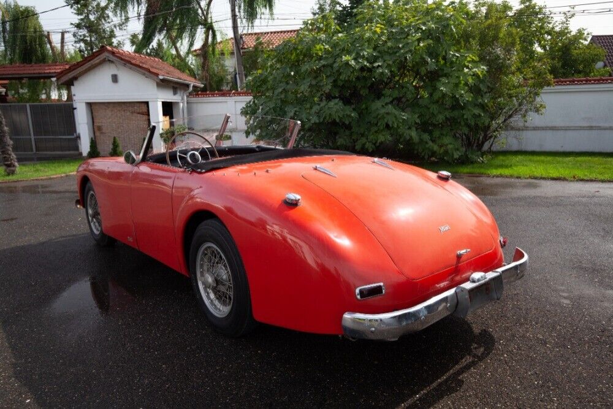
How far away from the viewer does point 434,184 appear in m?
3.21

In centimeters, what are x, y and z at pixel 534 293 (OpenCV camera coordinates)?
(179, 70, 356)

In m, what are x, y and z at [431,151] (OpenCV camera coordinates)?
(3.04, -1.28, 11.01)

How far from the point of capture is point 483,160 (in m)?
12.6

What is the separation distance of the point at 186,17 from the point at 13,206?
21.5m

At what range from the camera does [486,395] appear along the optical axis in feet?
7.53

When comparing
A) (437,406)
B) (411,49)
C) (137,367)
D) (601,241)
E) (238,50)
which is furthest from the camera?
(238,50)

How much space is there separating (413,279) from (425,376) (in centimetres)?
58

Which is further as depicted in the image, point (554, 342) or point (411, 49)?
point (411, 49)

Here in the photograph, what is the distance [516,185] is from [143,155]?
776cm

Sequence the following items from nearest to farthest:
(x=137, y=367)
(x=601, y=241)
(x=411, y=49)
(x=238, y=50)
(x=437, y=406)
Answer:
(x=437, y=406) < (x=137, y=367) < (x=601, y=241) < (x=411, y=49) < (x=238, y=50)

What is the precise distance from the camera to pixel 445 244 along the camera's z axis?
2586 mm

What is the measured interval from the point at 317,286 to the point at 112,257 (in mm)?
3210

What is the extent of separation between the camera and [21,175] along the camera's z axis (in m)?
12.0

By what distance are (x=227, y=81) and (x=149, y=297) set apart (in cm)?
2706

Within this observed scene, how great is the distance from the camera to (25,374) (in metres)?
2.61

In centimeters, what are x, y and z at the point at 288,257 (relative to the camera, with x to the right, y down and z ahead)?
(-10, 28, 239)

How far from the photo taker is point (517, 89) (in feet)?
40.9

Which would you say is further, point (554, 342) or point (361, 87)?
point (361, 87)

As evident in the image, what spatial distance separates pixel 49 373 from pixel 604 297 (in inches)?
152

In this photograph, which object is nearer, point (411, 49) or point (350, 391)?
point (350, 391)

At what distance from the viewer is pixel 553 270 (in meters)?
4.07

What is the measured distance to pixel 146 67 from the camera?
51.4ft
